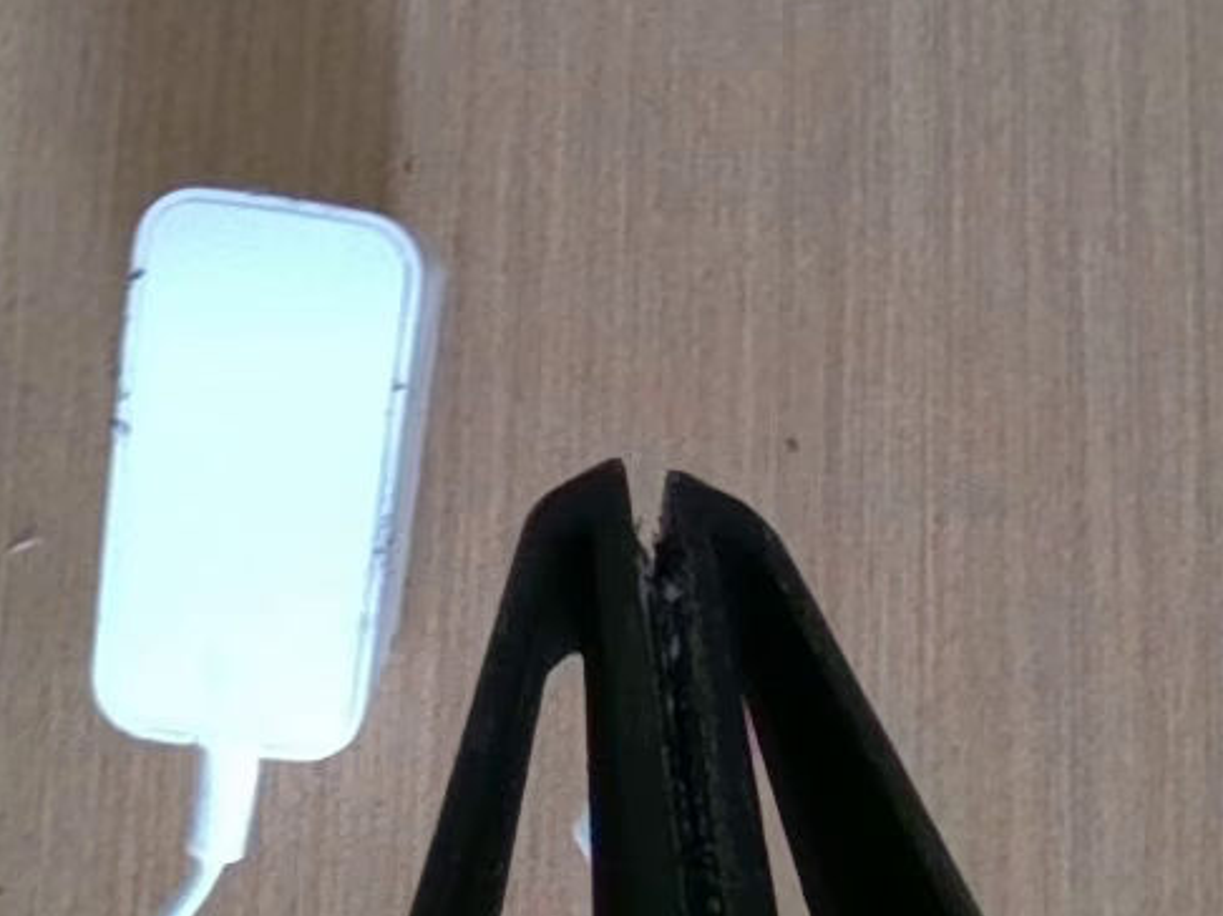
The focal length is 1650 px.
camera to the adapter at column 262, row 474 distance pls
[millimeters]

Estimated at 161 millimeters.

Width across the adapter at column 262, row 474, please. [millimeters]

About 28 millimeters.

